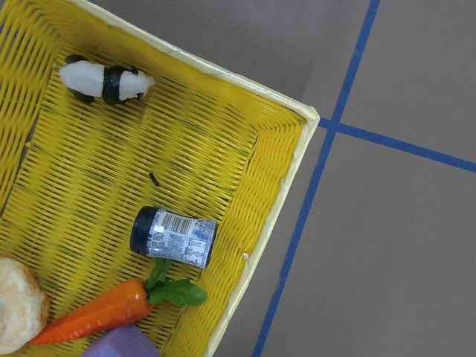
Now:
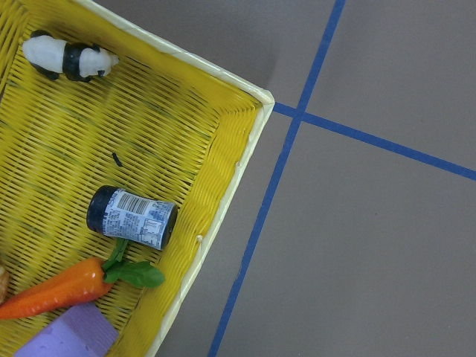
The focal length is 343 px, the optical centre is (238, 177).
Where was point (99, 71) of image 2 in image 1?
[138, 94]
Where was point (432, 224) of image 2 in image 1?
[468, 228]
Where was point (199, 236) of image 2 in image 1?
[245, 254]
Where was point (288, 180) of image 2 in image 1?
[325, 191]
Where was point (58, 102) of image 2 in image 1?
[93, 125]
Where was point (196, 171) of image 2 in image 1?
[234, 187]
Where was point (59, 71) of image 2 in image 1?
[98, 95]
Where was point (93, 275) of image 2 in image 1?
[136, 297]
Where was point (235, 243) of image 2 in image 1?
[273, 257]
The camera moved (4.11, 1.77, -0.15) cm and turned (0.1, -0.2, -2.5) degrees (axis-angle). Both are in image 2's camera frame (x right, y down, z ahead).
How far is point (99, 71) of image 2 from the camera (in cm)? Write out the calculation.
Match in image 1: (138, 94)
Lens distortion: small
Corrected for the turn = (138, 94) rotated by (-0.1, 0.2, 2.5) degrees = (143, 90)
Disparity in x = 143 − 99 = 44 px
Pixels from centre = 143 − 238 = -95 px
Depth = (focal length × move right − pixels from centre × move ahead) / disparity = (343 × 4.11 − (-95) × (-0.15)) / 44 = (1409.73 − 14.25) / 44 = 1395.48 / 44 = 31.7 cm
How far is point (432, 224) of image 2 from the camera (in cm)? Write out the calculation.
Match in image 1: (468, 228)
Lens distortion: small
Corrected for the turn = (468, 228) rotated by (-0.1, 0.2, 2.5) degrees = (467, 239)
Disparity in x = 467 − 432 = 35 px
Pixels from centre = 467 − 238 = 229 px
Depth = (focal length × move right − pixels from centre × move ahead) / disparity = (343 × 4.11 − 229 × (-0.15)) / 35 = (1409.73 − (-34.35)) / 35 = 1444.08 / 35 = 41.3 cm
